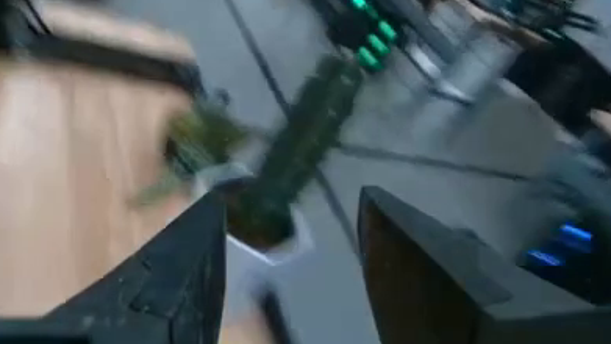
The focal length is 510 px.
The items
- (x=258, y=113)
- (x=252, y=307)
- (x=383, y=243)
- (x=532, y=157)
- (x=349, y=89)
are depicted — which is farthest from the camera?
(x=532, y=157)

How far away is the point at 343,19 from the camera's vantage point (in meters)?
4.256

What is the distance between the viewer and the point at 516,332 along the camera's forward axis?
0.189 ft

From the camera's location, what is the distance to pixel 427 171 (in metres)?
3.634

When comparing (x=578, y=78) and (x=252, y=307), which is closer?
(x=252, y=307)

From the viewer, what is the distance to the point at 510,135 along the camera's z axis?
5.149 metres

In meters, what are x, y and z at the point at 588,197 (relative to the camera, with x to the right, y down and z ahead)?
(1.521, 0.132, 2.974)

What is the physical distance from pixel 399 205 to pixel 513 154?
5.076 meters

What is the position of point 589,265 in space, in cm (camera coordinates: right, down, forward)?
(144.9, 47.1, 284.4)

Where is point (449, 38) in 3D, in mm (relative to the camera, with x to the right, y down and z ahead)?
(1168, -1104, 4275)

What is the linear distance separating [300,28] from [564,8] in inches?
89.03

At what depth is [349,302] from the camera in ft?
7.268

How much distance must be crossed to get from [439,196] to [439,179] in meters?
0.210

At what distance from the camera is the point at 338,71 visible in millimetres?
503

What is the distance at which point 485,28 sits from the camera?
420.2 centimetres

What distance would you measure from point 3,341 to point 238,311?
65.8 cm

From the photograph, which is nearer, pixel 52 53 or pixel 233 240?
pixel 233 240

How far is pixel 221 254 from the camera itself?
0.091m

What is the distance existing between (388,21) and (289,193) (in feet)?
12.752

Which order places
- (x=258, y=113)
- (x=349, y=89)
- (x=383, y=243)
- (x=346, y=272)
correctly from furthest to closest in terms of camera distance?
(x=258, y=113) > (x=346, y=272) > (x=349, y=89) > (x=383, y=243)

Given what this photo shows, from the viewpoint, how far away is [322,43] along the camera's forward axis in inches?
159.75

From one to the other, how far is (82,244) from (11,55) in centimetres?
34.6
